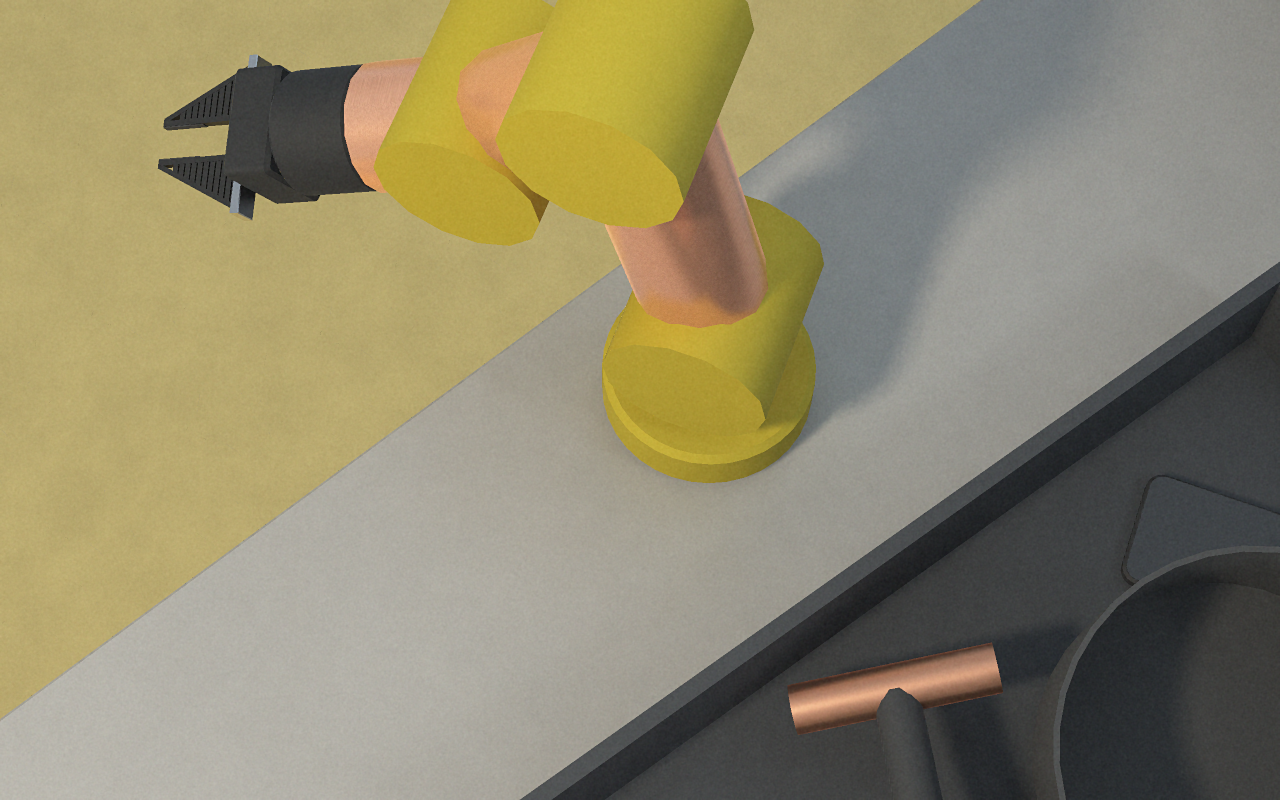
Prompt: Which lies at the greater depth: the spot at pixel column 739, row 155 or the spot at pixel column 1249, row 298?
Response: the spot at pixel column 739, row 155

Prompt: the depth at the hammer near column 899, row 708? A rough figure will do.
Response: approx. 1.2 m

Prompt: Length of the straight line joining the spot at pixel column 1199, row 579 and the spot at pixel column 739, row 155? A rough figure will do.
Response: approx. 1.2 m

Prompt: Distance of the spot at pixel column 1199, row 579 from the lens? A rough figure will do.
Response: approx. 1.3 m

Prompt: distance camera the spot at pixel column 747, row 398
A rough figure will do.
Response: approx. 1.3 m

Prompt: the depth at the spot at pixel column 793, row 331? A rough figure will do.
Response: approx. 1.3 m

Prompt: Would the spot at pixel column 776, row 241 be more than 2 m from the camera in this shot?
Response: nope

